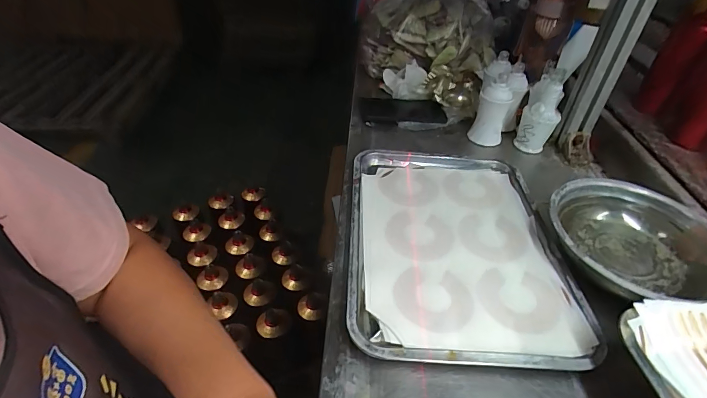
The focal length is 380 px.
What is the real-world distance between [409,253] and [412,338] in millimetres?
115

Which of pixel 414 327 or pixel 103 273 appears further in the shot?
pixel 414 327

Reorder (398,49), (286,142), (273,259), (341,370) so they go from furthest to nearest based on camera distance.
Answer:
(286,142)
(273,259)
(398,49)
(341,370)

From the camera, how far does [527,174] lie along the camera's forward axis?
27.89 inches

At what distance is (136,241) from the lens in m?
0.36

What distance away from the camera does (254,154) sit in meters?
1.58

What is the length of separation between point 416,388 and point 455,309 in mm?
93

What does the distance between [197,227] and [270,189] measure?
1.544 feet

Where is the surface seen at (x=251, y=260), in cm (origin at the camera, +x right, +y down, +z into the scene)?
(-26.6, 16.0, 98.3)

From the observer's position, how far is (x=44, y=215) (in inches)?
10.08

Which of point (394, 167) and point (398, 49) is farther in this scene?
point (398, 49)

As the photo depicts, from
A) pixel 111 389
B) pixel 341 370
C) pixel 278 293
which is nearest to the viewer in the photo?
pixel 111 389

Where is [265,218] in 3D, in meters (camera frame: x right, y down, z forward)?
(-0.266, 0.058, 1.138)

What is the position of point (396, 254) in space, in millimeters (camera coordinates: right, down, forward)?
(51, 66, 454)

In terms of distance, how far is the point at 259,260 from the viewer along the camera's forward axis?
1052 millimetres

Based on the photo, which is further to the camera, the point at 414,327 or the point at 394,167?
the point at 394,167

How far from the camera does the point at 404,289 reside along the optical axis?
1.374 ft

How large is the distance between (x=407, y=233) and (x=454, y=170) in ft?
0.59

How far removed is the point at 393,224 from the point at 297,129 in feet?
2.80

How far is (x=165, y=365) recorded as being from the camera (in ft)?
0.91

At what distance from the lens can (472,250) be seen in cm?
47.2

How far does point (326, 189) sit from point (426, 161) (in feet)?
2.81

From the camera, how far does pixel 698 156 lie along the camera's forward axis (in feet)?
2.11
